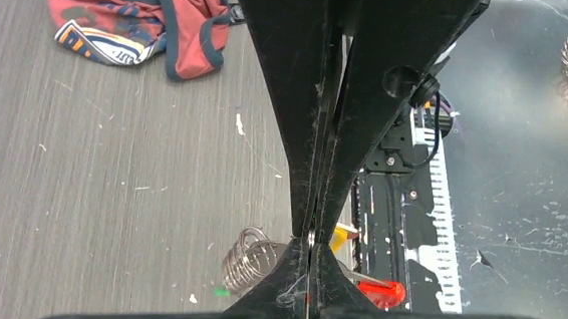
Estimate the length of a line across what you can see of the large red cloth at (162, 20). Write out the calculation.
Real span ≈ 22.7 cm
Edge pixels: (54, 20), (229, 20)
Apparent span = 229 - 54 = 175 px
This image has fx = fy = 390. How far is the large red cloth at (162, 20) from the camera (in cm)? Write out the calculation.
Depth = focal length * real span / apparent span = 390 * 22.7 / 175 = 50.6 cm
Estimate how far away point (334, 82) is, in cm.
10.1
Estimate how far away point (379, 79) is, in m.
0.094
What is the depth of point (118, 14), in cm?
52.6
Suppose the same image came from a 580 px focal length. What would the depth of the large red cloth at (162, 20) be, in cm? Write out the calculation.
Depth = focal length * real span / apparent span = 580 * 22.7 / 175 = 75.2 cm
